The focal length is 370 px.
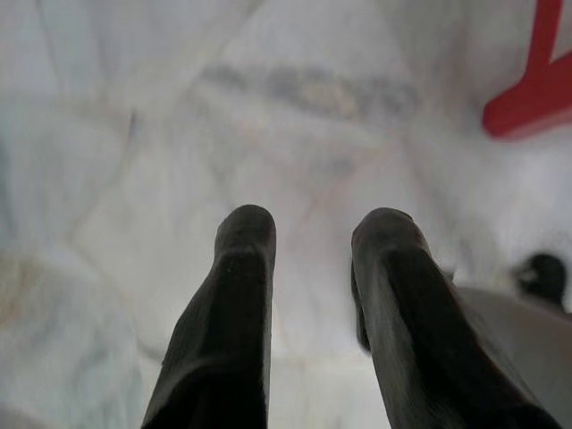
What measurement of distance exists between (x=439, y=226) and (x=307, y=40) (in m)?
0.392

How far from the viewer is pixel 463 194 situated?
0.612 meters

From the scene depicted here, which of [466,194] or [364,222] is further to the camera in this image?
[466,194]

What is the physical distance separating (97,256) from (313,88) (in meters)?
0.507

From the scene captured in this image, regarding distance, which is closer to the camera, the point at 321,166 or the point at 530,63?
the point at 530,63

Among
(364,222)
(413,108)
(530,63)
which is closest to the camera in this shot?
(364,222)

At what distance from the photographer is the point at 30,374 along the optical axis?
0.715 metres

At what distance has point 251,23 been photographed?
625 mm

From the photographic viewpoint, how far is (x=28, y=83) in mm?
716

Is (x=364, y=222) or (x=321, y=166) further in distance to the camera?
(x=321, y=166)

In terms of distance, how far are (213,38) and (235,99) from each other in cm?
11.4

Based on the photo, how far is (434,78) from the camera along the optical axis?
0.602 metres

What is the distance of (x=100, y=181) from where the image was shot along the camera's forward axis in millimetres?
677

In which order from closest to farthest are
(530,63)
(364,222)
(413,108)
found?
(364,222) < (530,63) < (413,108)

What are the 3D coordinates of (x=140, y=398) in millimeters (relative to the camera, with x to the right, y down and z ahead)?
(-288, 348, 692)

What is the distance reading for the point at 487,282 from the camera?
62.1 cm

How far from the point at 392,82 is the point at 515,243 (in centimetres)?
34.3

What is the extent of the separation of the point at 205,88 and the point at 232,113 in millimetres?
68

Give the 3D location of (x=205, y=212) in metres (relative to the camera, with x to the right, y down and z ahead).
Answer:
(-0.155, -0.009, 0.656)

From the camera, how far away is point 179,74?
0.643 meters

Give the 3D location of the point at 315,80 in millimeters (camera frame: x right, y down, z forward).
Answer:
(44, -235, 621)

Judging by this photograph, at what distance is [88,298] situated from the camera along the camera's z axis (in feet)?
2.265

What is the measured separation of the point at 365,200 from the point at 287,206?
0.136 m
